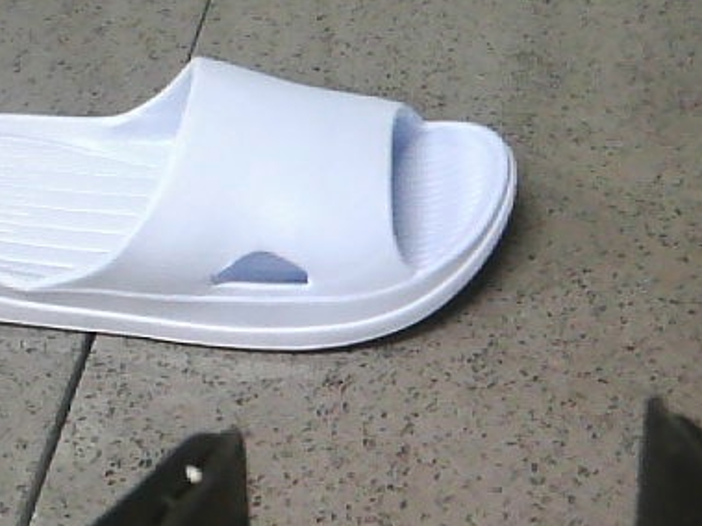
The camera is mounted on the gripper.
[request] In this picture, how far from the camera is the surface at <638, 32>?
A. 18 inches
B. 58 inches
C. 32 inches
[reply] A
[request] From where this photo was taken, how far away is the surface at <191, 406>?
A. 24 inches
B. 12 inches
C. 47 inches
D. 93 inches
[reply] B
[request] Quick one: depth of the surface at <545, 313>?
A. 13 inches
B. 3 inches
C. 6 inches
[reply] A
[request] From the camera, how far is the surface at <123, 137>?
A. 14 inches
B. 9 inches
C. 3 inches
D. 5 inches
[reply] A
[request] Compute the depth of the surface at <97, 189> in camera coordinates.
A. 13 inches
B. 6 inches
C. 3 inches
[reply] A
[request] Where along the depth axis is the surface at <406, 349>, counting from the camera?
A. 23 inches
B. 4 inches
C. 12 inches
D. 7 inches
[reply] C
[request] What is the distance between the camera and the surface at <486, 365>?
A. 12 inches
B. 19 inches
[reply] A
